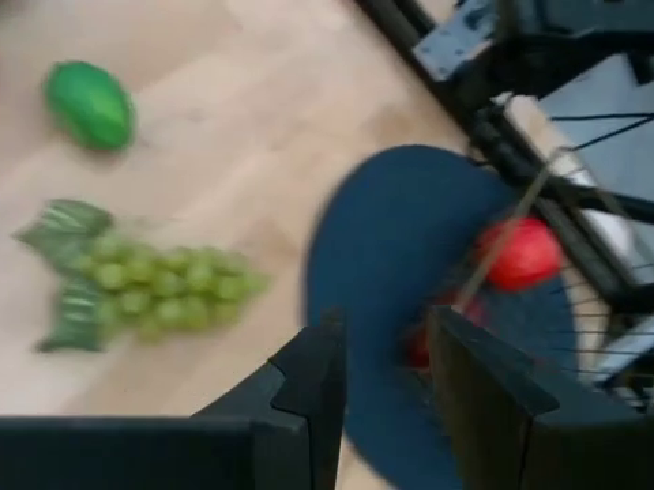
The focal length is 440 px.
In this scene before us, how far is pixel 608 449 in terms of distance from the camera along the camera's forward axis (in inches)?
1.59

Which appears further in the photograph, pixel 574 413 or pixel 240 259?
pixel 240 259

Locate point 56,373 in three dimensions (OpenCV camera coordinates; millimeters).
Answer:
(-172, 82, 286)

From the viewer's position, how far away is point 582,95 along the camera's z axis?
243.1 cm

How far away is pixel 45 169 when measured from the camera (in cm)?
31.6

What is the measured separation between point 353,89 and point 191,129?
0.188 m

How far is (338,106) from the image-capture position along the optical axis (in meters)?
0.459

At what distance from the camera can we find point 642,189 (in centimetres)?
245.4

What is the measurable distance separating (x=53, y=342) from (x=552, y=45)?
0.502 meters

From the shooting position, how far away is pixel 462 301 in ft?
1.252

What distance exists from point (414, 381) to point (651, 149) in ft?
10.026

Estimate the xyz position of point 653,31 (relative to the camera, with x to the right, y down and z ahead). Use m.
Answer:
(0.327, -0.213, 0.425)

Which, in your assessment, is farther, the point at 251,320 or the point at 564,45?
the point at 564,45

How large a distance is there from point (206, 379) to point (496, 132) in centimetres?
44.0

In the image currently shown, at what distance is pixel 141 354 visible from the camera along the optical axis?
1.022ft

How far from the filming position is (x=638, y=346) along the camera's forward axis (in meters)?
0.526
